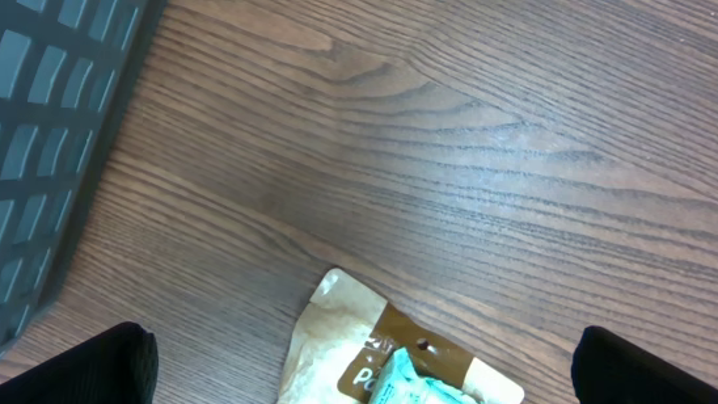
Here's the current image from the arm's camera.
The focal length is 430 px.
Measured in 3D, the distance from pixel (409,197) to pixel (173,59) is 18 cm.
Measured in 3D, the distance from pixel (645,200) to pixel (4,261) is 37 cm.
Measured in 3D, the distance from pixel (709,81) to pixel (592,266) is 14 cm.
Pixel (330,325) is at a depth of 27 cm.
Between pixel (709,81) and pixel (4,261), the one closer to the camera is pixel (4,261).
